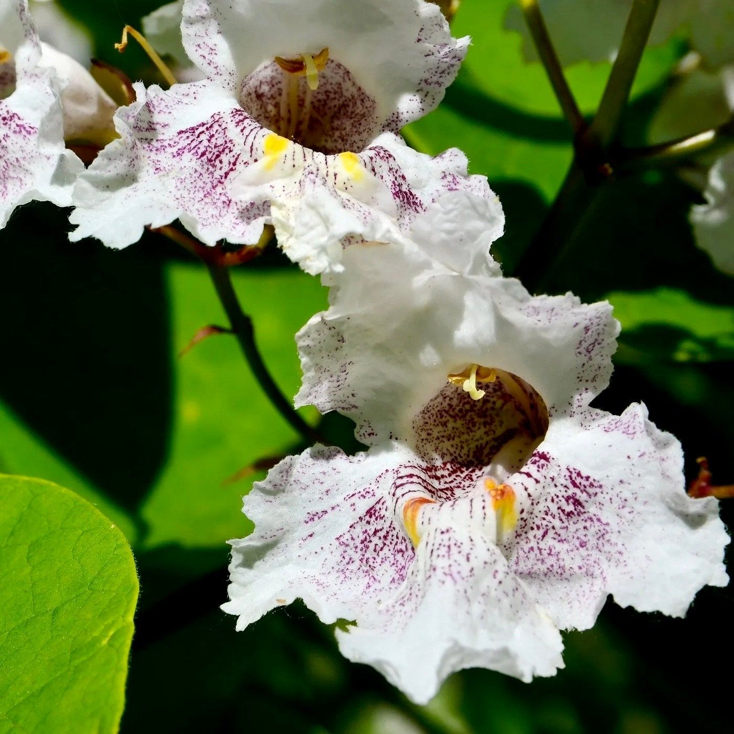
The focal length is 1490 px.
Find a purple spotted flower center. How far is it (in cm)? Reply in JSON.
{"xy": [311, 106], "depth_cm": 14.5}
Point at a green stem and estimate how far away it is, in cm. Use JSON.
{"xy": [251, 351], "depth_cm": 15.5}
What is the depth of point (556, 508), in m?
0.125
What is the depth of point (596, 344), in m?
0.124
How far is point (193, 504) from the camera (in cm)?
17.4
